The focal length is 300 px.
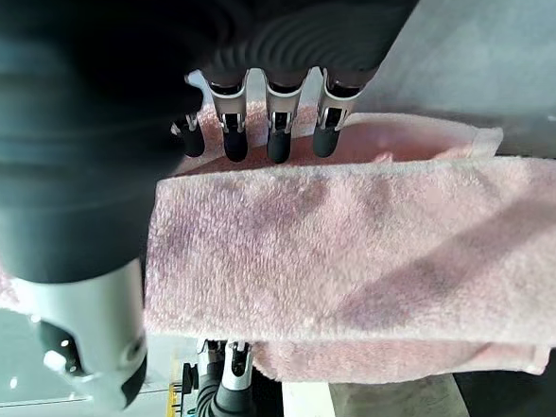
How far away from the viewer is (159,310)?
0.12 metres

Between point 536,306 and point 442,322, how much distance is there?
3.9 cm

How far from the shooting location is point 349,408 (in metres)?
0.29

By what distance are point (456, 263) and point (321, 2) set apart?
0.12 meters

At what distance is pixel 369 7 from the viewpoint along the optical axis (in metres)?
0.07

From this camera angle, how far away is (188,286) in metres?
0.12

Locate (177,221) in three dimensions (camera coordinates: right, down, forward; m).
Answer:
(-0.046, 0.006, 0.132)

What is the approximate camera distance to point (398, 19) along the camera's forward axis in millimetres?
79

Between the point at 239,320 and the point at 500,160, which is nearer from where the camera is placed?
the point at 239,320

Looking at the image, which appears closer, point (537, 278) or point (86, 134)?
point (86, 134)

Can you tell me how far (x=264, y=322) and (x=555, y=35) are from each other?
0.23 meters

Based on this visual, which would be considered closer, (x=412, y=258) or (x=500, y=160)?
(x=412, y=258)

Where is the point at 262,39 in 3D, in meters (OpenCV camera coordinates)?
(-0.004, -0.040, 0.072)

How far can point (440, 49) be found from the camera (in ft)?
0.60

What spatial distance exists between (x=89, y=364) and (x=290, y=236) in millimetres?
87

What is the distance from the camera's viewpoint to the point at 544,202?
14.5 cm

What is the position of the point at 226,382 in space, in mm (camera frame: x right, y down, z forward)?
(-35, 119, 200)

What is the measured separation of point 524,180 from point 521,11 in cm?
9.7

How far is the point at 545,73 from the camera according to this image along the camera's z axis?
20.5 cm

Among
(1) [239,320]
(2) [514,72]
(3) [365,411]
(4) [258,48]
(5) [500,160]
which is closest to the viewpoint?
(4) [258,48]

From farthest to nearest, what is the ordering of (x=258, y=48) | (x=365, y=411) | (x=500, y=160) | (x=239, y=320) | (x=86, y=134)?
(x=365, y=411) > (x=500, y=160) > (x=239, y=320) > (x=258, y=48) > (x=86, y=134)

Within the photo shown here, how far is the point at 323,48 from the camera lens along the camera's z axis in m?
0.08

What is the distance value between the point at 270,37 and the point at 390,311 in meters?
0.11
